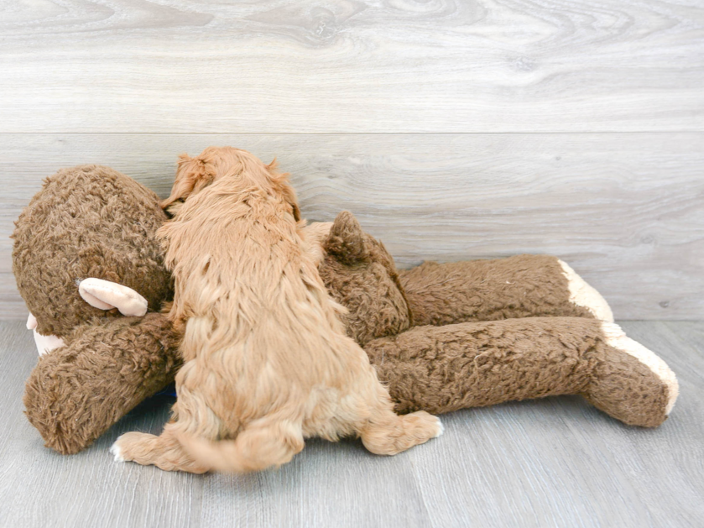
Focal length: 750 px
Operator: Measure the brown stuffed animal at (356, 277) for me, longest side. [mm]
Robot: Maybe 638 millimetres.
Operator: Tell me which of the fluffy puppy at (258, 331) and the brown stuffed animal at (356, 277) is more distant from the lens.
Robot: The brown stuffed animal is the farther one.
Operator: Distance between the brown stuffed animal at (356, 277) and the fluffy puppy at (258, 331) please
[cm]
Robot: I get 14.7 centimetres.
